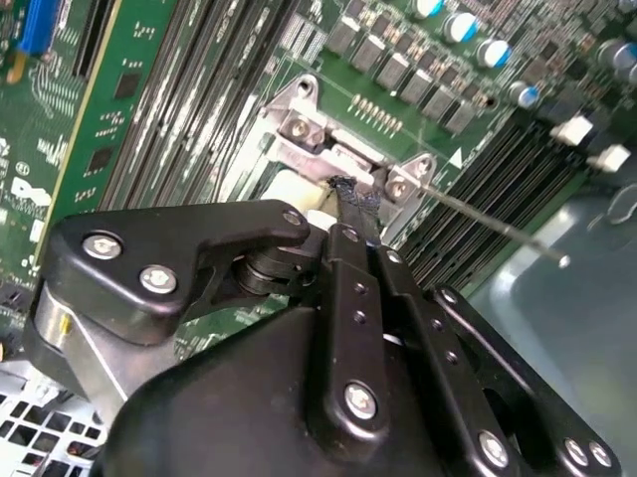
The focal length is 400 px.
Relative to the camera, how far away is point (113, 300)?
0.210 ft

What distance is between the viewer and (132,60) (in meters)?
0.122

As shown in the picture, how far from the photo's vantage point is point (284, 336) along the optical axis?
76mm

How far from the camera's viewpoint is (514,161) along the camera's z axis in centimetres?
15.5

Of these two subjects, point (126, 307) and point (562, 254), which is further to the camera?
point (562, 254)

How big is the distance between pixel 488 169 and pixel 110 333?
0.143 m

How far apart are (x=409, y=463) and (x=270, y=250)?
6.1 centimetres

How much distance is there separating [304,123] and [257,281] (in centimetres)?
6.6

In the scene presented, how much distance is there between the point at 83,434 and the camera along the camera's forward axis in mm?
246

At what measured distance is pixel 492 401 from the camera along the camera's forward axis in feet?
0.336

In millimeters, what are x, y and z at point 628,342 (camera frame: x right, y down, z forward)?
(100, 34, 125)

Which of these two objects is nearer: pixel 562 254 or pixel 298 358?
pixel 298 358

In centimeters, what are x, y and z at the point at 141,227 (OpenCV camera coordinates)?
(-3.5, -0.2, 7.9)

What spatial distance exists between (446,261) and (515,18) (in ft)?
0.323

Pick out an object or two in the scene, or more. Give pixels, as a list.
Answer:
- thin wire locking lever (498,227)

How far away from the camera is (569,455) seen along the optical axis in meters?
0.078

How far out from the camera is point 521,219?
169 mm
